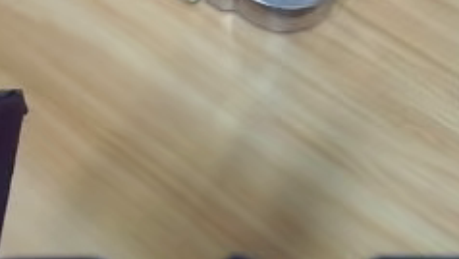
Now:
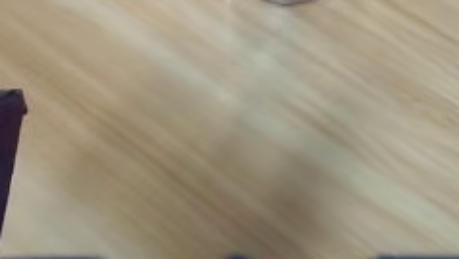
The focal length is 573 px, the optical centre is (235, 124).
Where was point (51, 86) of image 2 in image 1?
[59, 108]
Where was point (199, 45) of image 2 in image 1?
[201, 71]
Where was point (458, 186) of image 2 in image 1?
[448, 204]
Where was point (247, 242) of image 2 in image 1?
[246, 252]
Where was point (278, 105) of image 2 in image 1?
[276, 127]
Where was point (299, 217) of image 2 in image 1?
[297, 233]
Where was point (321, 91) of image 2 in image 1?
[317, 114]
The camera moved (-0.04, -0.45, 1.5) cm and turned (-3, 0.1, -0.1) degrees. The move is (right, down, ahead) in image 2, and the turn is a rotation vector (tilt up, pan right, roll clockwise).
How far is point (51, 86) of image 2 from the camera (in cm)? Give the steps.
In image 1: (59, 108)
Lens distortion: small
With the camera's turn undone = (59, 108) rotated by (3, -0.1, 0.1) degrees = (57, 78)
Disparity in y = 78 - 86 = -8 px, too small to triangulate
Depth: about 29.0 cm
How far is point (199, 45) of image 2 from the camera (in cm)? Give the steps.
In image 1: (201, 71)
Lens distortion: small
With the camera's turn undone = (201, 71) rotated by (3, -0.1, 0.1) degrees = (200, 40)
Disparity in y = 40 - 45 = -5 px, too small to triangulate
Depth: about 30.0 cm
